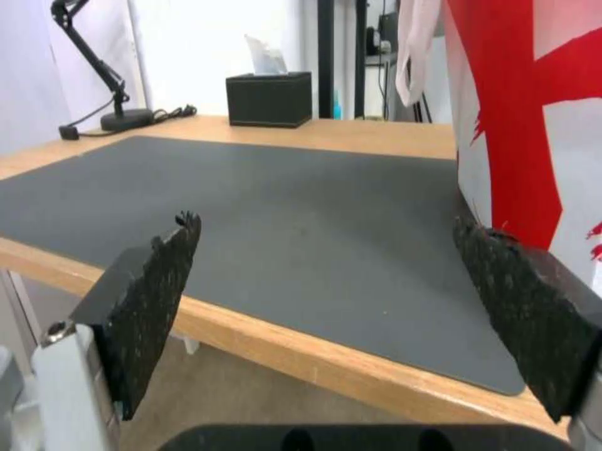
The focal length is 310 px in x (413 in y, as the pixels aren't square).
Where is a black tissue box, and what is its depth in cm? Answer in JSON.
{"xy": [262, 101], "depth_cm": 78.7}
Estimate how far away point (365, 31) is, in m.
1.381
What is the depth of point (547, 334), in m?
0.080
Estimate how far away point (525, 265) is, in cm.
8.7
